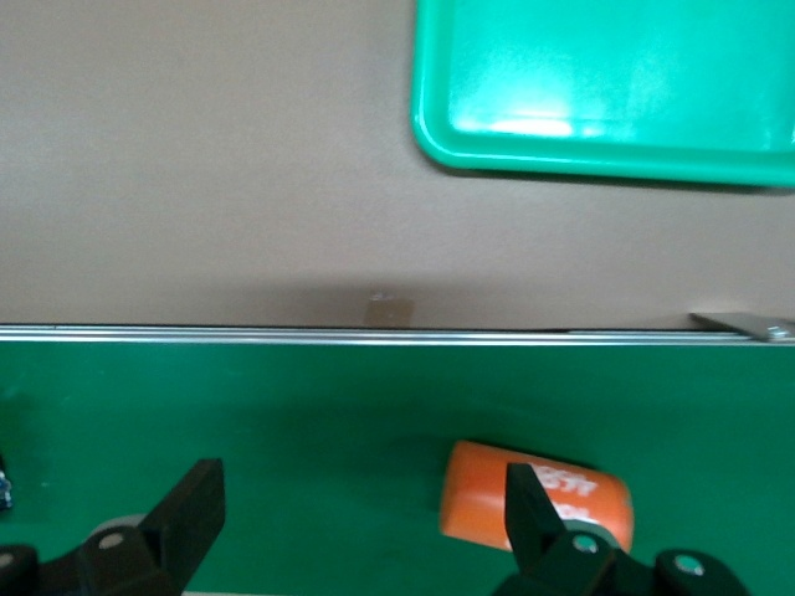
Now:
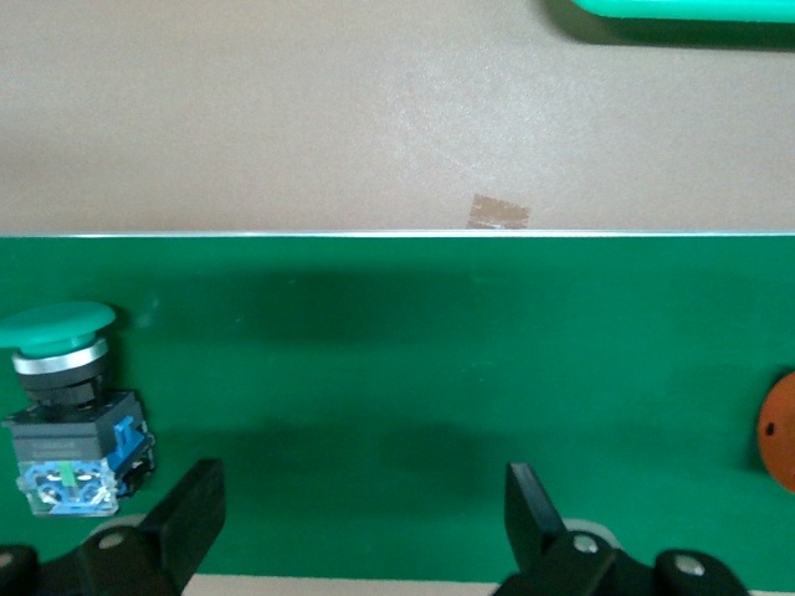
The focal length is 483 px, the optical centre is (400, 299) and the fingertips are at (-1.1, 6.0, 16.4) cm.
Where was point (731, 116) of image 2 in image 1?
[562, 234]
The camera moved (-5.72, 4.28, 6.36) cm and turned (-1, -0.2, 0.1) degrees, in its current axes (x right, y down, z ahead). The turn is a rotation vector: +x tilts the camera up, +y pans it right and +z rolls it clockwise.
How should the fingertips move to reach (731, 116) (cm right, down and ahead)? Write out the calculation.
Same point in image 1: (562, 234)
Lens distortion: small
Corrected for the turn = (562, 234) rotated by (1, 0.2, -0.1) degrees = (564, 225)
Parallax in x = 564 - 731 = -167 px
Pixels from centre = 564 - 400 = 164 px
Depth = (focal length * move right - pixels from centre * move ahead) / parallax = (483 * (-5.72) - 164 * 6.36) / (-167) = (-2762.76 - 1043.04) / (-167) = -3805.8 / (-167) = 22.8 cm
Right of the camera ≈ 15.8 cm
Down from the camera ≈ -8.8 cm
Offset = (right, down, depth) - fingertips = (15.8, -8.8, 22.8) - (-1.1, 6.0, 16.4) = (16.9, -14.8, 6.4) cm
If I closed now, would that point be between the fingertips? no
